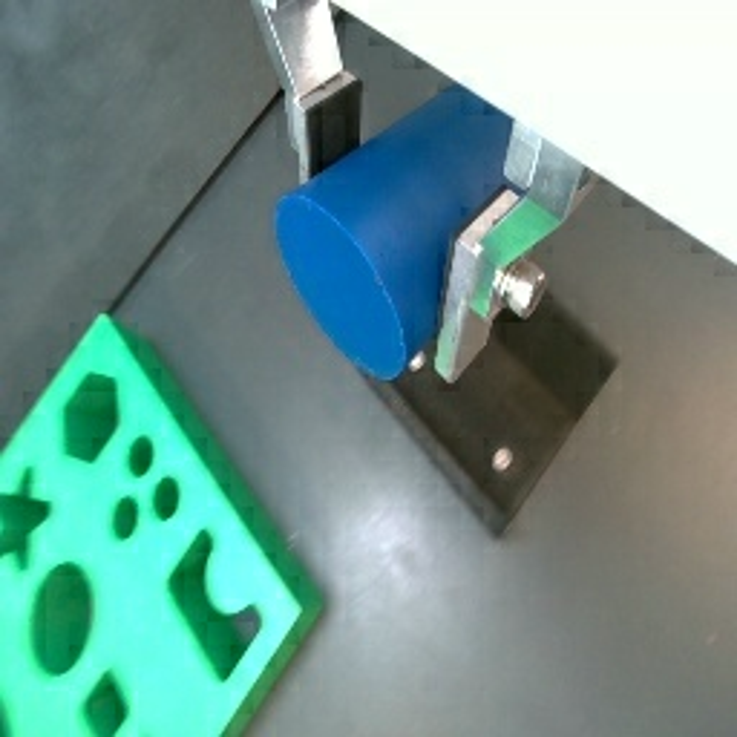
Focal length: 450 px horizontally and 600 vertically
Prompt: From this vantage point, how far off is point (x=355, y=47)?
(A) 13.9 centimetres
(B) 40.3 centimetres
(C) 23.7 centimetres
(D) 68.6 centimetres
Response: B

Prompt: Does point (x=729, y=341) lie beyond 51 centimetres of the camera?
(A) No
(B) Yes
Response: A

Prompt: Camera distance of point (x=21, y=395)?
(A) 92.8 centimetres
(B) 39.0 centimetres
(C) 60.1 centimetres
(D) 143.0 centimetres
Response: B

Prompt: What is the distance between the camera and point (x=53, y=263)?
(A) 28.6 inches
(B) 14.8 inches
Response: B

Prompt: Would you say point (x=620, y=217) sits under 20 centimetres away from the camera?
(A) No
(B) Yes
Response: A

